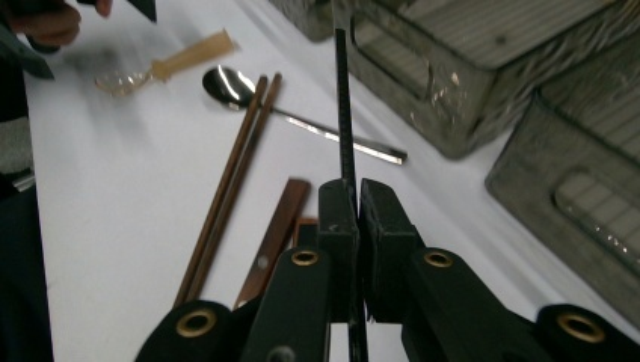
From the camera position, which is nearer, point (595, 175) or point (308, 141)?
point (595, 175)

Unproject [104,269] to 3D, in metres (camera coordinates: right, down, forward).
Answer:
(-0.138, 0.057, 0.209)

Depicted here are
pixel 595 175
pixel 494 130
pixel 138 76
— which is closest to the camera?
pixel 595 175

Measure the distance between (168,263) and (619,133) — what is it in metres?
0.31

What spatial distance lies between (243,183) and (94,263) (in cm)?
10.9

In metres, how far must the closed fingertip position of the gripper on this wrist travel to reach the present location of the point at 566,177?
0.11

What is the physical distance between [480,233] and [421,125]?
0.269 feet

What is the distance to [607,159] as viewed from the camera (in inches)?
5.07

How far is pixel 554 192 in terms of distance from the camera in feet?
0.52

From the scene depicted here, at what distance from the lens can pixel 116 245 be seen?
218 mm

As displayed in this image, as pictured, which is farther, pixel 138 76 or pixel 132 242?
pixel 138 76

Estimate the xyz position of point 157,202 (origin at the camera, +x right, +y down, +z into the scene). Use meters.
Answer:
(-0.116, 0.016, 0.234)

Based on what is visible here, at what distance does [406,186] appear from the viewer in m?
0.22

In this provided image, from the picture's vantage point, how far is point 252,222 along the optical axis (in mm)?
215

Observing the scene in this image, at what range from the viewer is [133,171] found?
25.4cm

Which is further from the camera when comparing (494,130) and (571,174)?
(494,130)

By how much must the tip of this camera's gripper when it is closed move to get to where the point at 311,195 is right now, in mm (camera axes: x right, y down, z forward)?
(-14, 3, 108)

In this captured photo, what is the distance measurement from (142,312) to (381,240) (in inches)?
7.02

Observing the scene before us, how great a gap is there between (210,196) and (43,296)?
0.597 ft

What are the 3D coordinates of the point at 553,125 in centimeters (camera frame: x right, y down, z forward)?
(10.2, -2.4, 14.3)

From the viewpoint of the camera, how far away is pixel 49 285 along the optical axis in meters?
0.21

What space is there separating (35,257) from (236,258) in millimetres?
223

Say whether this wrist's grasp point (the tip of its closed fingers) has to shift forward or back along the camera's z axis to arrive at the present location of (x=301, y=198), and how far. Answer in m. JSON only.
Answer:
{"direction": "forward", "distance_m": 0.098}

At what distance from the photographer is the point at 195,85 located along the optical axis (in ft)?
1.00

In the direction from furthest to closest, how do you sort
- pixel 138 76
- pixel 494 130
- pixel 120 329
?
pixel 138 76
pixel 494 130
pixel 120 329

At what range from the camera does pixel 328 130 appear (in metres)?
0.25

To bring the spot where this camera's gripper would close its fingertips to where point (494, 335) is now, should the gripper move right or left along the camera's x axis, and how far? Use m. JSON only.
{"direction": "right", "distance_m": 0.017}
